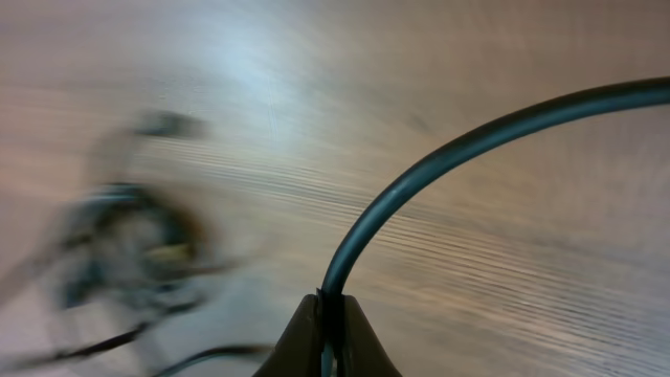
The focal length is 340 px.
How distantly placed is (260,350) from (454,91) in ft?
0.655

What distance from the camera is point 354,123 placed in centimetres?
17.2

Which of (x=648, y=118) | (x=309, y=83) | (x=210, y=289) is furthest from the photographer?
(x=210, y=289)

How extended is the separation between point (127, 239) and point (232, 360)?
120 mm

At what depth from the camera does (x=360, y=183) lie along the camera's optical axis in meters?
0.178

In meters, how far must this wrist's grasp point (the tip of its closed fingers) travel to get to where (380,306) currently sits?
0.102

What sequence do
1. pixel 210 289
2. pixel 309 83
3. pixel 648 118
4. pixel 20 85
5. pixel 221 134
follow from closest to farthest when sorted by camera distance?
1. pixel 648 118
2. pixel 309 83
3. pixel 221 134
4. pixel 210 289
5. pixel 20 85

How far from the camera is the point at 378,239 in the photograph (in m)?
0.180

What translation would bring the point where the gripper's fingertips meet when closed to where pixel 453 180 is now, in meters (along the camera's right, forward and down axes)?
(0.058, 0.065, -0.038)

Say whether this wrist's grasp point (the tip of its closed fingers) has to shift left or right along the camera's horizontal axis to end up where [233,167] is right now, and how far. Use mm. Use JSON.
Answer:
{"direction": "left", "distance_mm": 59}

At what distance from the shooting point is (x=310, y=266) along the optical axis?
199mm

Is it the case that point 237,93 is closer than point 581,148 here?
No

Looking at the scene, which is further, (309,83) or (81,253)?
(81,253)

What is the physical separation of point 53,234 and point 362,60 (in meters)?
0.300

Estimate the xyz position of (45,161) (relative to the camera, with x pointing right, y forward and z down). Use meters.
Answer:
(-0.232, 0.272, -0.021)

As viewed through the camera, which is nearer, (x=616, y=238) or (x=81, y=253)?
(x=616, y=238)

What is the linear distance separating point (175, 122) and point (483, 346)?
21.9 cm

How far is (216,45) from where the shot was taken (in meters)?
0.192

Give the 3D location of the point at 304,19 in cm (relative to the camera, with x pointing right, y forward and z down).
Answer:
(-1.4, 17.0, -8.5)

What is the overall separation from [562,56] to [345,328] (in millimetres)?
137

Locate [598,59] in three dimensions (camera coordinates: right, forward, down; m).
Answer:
(0.104, 0.131, -0.050)

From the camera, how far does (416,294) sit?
17.9 centimetres

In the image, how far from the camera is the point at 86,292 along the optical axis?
0.289m

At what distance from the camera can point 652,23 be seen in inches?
4.85

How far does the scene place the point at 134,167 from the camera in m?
0.236

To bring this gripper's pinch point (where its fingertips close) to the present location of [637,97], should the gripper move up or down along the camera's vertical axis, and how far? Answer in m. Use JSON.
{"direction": "up", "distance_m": 0.056}

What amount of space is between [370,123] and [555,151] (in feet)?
0.268
